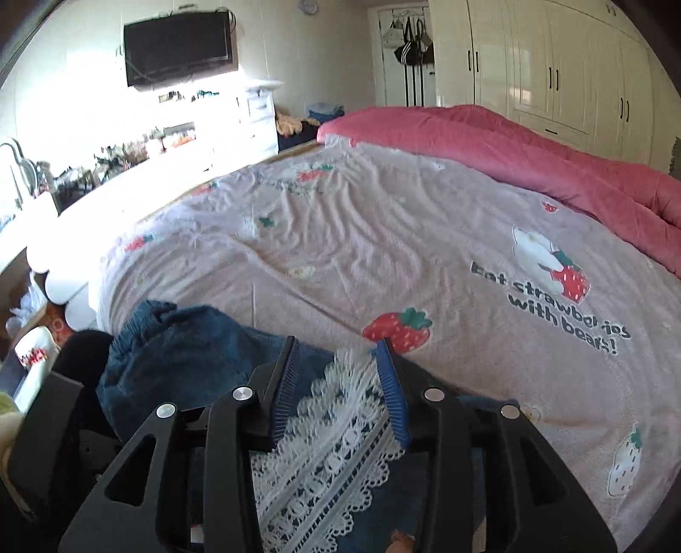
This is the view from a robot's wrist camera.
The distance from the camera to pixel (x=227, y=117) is 128.9 centimeters.
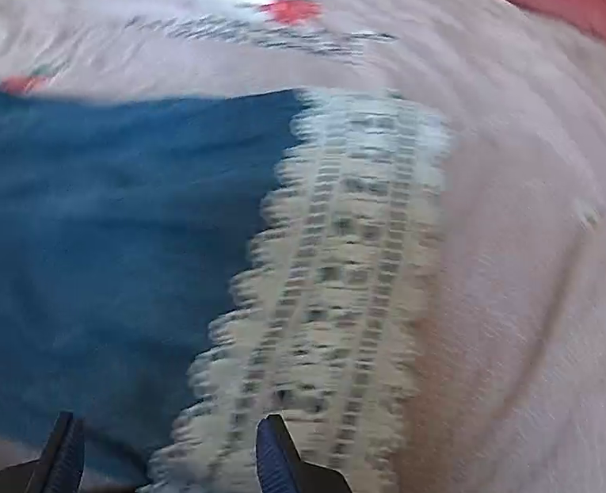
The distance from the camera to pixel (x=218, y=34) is 42.2 centimeters.
